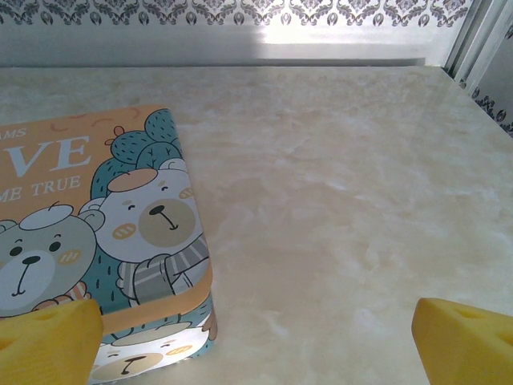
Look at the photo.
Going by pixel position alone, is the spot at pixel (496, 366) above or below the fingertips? below
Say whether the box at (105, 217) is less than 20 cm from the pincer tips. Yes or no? yes
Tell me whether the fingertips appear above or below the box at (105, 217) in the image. below
